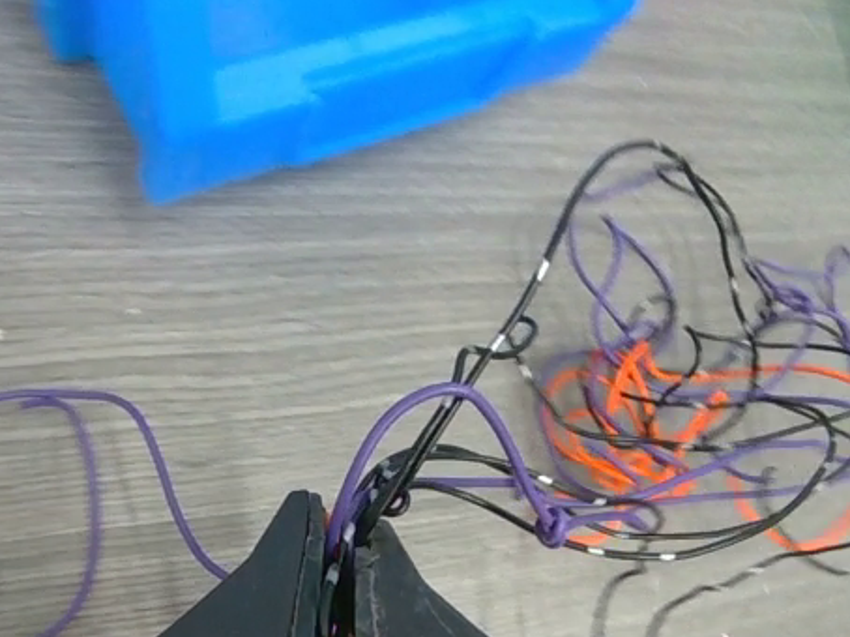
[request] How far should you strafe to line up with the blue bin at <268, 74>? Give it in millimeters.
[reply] 18 mm to the left, approximately.
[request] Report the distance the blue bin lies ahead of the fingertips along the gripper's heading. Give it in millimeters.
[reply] I'd say 105 mm.
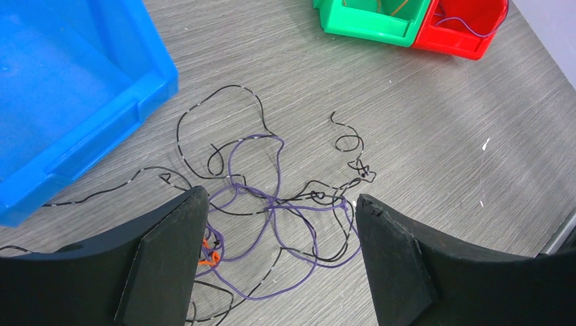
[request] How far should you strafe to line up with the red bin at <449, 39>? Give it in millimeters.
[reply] 212 mm to the right, approximately.
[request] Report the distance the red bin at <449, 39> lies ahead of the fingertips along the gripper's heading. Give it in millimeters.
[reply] I'd say 282 mm.
